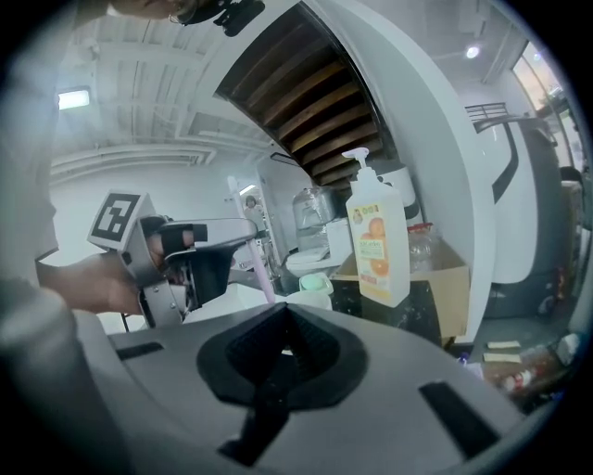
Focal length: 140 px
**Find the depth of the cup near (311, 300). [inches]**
7.9 inches

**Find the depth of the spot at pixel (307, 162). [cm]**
207.7 centimetres

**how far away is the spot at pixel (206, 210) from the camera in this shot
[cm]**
221.0 centimetres

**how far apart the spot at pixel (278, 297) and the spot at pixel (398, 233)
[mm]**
367 millimetres

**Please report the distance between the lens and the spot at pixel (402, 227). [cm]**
20.5 centimetres

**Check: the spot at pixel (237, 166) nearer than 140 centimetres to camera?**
no

